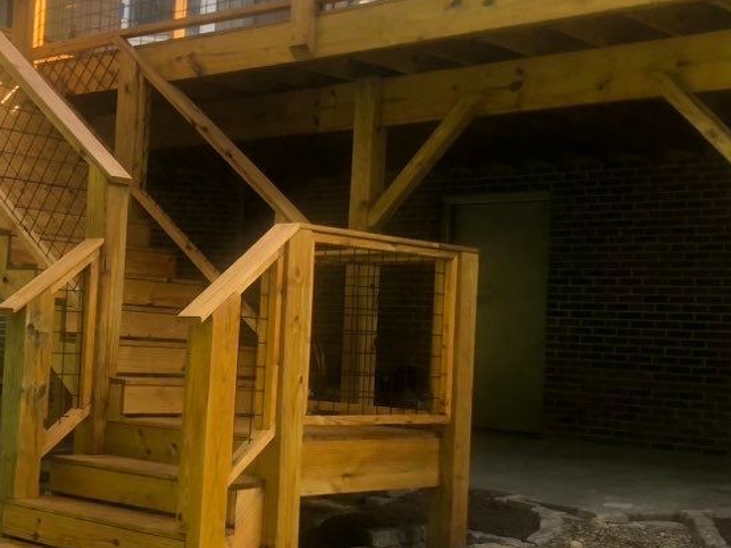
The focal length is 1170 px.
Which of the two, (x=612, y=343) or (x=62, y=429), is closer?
(x=62, y=429)

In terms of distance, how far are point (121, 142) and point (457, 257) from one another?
2.81m

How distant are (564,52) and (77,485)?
3507 millimetres

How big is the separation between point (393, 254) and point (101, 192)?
56.9 inches

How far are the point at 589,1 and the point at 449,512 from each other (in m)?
2.58

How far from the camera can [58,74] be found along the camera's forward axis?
847 cm

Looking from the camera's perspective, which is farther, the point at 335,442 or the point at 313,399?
the point at 313,399

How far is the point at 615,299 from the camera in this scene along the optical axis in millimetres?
9911

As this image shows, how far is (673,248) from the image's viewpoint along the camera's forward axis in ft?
31.6

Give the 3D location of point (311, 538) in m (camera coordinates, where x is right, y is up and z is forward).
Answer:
(-0.29, -1.39, 6.16)

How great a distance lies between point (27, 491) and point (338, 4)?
13.3ft

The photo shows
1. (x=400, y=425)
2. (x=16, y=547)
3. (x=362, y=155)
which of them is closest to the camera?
(x=16, y=547)

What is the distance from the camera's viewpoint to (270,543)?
4.85 m

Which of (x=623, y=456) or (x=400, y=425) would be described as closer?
(x=400, y=425)

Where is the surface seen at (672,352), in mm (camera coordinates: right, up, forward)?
(2387, -626, 9556)

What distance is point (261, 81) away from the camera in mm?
7702

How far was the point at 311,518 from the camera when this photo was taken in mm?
6335

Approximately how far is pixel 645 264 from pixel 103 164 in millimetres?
5496

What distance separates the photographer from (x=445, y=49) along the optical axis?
21.8 feet

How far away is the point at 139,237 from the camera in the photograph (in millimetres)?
7711

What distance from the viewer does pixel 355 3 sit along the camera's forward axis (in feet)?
27.9

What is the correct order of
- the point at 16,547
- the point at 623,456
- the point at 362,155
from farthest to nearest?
the point at 623,456, the point at 362,155, the point at 16,547

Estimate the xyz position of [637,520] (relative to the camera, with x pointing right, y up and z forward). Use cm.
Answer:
(140, -129, 628)
